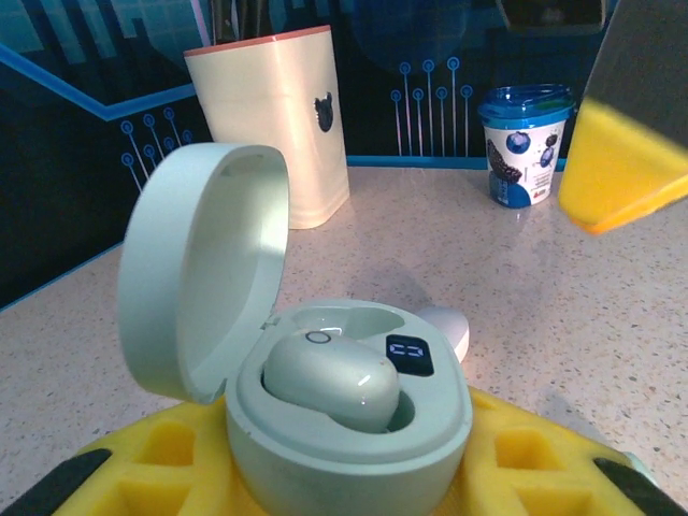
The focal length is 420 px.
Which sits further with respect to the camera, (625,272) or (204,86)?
(204,86)

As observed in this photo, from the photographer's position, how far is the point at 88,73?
516mm

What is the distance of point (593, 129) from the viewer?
122mm

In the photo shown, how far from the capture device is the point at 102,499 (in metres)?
0.051

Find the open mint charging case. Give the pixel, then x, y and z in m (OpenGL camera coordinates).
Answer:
(342, 473), at (0.000, -0.026, -0.050)

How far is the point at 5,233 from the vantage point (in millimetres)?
462

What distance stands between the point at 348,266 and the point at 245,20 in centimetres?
29.7

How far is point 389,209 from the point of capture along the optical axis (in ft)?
1.643

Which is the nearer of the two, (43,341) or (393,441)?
(393,441)

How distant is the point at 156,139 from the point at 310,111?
11.48 inches

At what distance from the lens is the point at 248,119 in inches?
16.99

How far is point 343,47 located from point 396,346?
67.1cm

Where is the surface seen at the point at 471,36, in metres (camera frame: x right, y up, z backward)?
(0.172, 0.299, -0.561)

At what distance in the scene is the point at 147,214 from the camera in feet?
0.165

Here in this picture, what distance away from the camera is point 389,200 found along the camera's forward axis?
0.523m

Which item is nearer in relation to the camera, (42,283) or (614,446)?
(614,446)

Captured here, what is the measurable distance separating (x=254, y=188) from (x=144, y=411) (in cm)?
25.1

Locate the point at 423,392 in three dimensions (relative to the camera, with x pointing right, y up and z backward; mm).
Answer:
(12, -21, -64)
